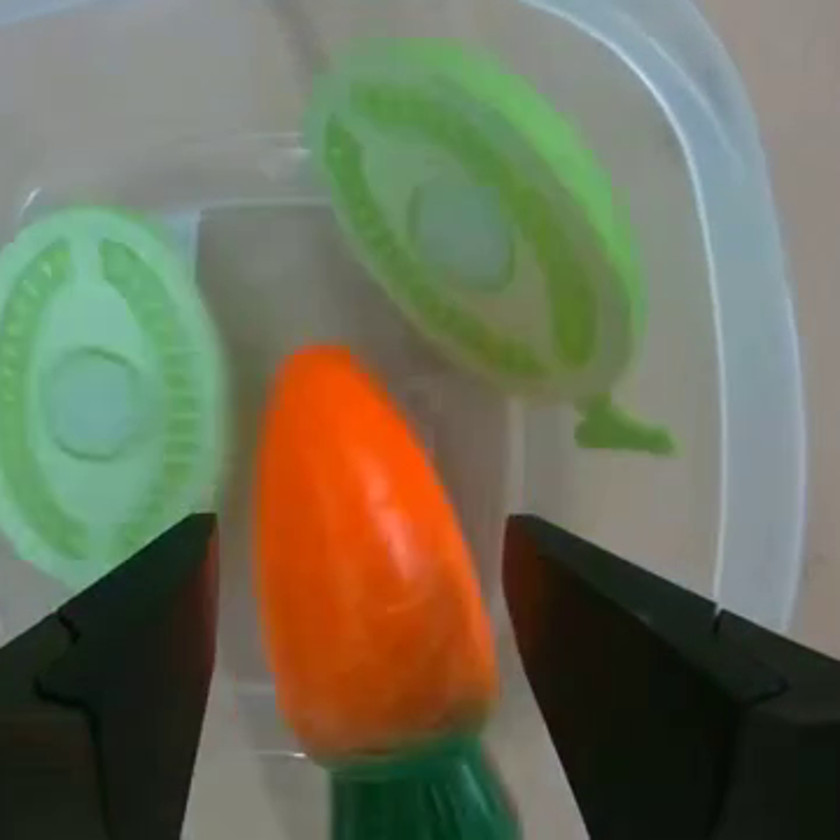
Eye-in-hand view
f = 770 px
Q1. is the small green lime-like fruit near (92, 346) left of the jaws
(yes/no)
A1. Yes.

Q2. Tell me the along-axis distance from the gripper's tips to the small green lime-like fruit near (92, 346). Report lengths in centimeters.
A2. Approx. 4.3 cm.

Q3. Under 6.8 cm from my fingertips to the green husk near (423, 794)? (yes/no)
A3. Yes.

